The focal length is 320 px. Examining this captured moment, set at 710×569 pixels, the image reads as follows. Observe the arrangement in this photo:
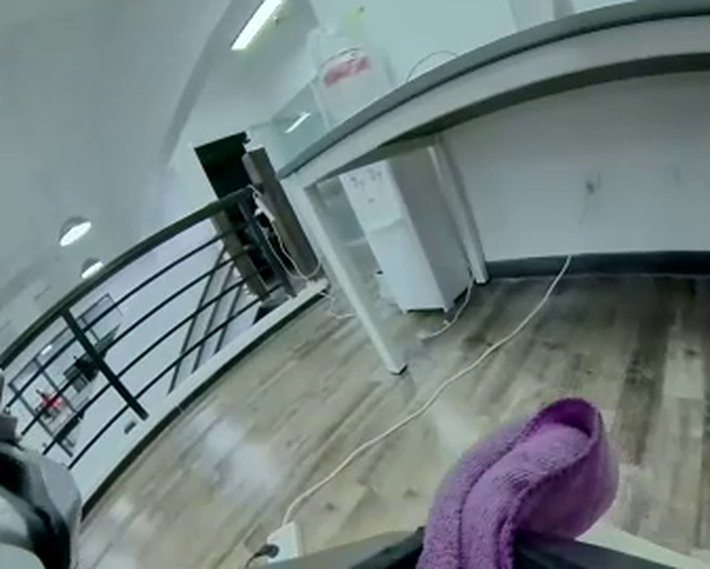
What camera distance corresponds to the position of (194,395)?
2.094 metres

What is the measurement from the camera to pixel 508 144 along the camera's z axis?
1178 mm

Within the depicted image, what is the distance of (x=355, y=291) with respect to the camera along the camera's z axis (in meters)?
1.036

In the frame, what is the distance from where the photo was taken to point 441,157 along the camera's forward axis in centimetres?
137.7

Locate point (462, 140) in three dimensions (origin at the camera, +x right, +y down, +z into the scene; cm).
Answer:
(41.4, -63.1, 131.8)

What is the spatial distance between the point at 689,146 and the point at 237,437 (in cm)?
202.0

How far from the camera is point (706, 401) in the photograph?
1.224 ft

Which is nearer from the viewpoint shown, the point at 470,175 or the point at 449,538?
the point at 449,538

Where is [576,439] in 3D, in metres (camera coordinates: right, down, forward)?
(0.074, 0.051, 0.082)

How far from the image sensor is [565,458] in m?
0.078

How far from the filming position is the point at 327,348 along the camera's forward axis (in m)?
1.655

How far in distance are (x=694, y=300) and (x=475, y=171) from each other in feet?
3.310

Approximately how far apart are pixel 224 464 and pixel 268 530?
505mm

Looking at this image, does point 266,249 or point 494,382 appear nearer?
point 494,382

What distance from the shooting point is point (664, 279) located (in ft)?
2.738

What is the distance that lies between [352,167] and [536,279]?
889 millimetres

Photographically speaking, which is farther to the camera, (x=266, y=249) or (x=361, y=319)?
(x=266, y=249)

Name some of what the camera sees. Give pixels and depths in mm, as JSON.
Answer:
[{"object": "cloth", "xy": [496, 540], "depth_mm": 66}]
